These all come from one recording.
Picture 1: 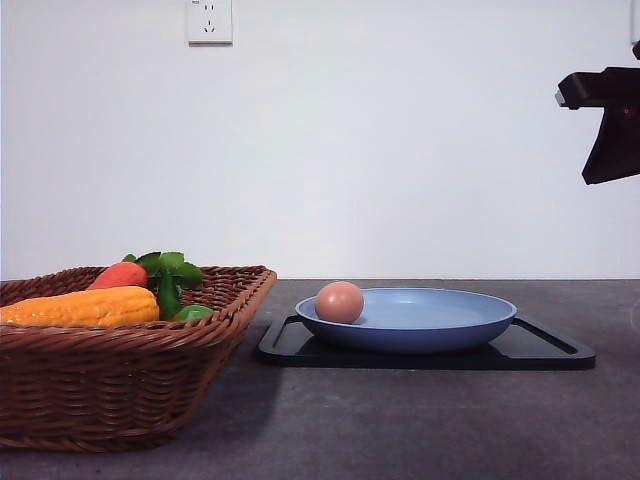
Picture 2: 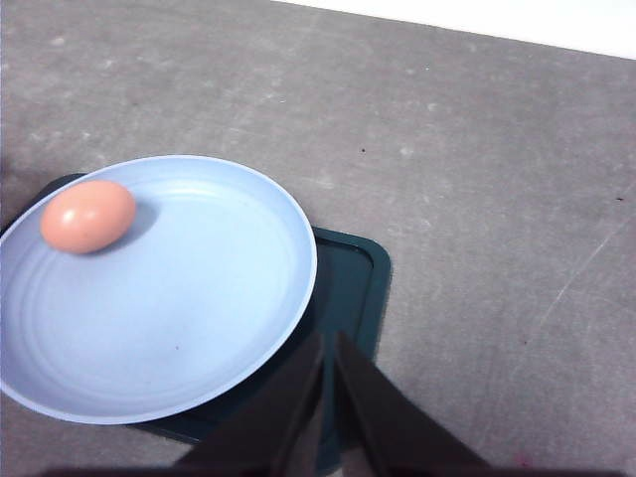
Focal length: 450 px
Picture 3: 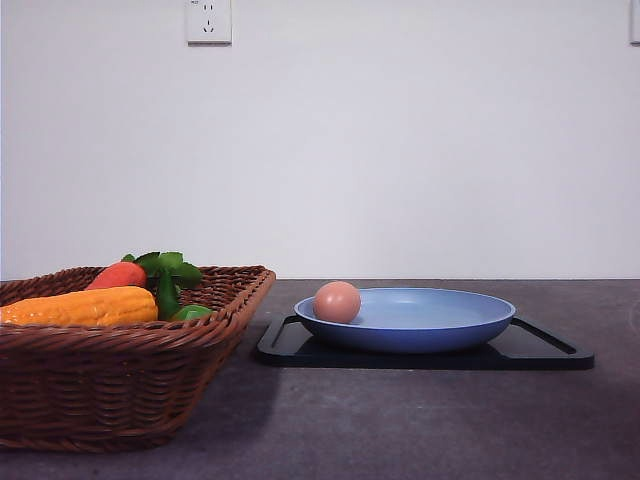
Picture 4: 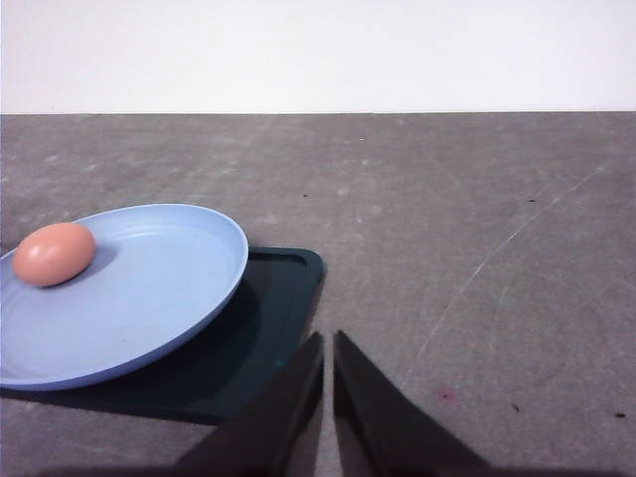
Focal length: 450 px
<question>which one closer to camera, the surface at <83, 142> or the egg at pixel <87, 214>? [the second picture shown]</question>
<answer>the egg at pixel <87, 214></answer>
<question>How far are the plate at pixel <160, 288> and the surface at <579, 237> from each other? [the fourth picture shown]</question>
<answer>around 0.344 meters</answer>
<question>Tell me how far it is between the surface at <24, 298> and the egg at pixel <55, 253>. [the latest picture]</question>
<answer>around 0.042 meters</answer>
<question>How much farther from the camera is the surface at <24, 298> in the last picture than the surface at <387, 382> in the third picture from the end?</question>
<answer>0.242 meters</answer>
